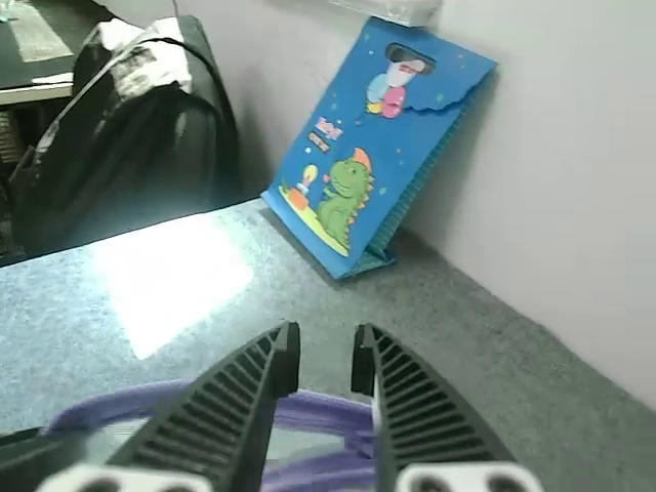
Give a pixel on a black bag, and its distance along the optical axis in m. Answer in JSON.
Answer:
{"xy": [124, 123], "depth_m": 0.687}

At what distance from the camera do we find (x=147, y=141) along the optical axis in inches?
27.22

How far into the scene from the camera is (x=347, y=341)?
444mm

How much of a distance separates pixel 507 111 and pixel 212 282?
34.4cm

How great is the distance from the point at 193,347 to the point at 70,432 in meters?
0.282

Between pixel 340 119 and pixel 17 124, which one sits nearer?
pixel 340 119

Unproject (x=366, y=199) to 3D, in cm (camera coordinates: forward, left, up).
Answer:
(50.3, -3.0, 5.1)

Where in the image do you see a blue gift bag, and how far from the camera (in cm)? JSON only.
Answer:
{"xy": [379, 144], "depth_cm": 50.2}

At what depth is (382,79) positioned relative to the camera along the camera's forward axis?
51.1 centimetres

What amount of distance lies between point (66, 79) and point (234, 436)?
3.685 ft

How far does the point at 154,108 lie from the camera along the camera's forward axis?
665mm

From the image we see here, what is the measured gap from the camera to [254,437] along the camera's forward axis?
0.088 metres

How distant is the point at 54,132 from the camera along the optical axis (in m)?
0.784

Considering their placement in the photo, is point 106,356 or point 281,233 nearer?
point 106,356

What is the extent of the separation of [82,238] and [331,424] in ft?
2.614

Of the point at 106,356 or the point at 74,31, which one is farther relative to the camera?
the point at 74,31

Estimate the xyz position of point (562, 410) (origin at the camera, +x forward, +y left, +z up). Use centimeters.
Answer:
(40.1, -19.3, -14.2)

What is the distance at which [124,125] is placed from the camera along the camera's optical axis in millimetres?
690

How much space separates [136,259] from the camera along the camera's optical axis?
0.515m
